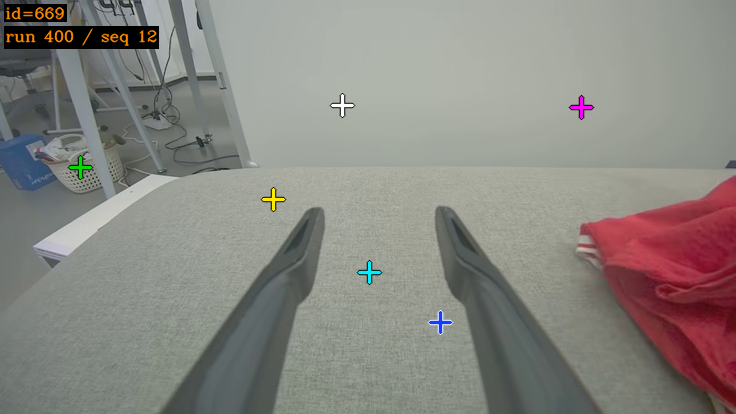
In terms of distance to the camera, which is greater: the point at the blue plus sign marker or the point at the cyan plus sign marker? point at the cyan plus sign marker
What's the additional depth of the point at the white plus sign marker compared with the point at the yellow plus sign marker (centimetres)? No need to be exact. 26
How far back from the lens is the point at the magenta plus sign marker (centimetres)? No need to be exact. 56
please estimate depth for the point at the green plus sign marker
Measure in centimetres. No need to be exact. 107
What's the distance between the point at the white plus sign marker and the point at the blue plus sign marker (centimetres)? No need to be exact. 51
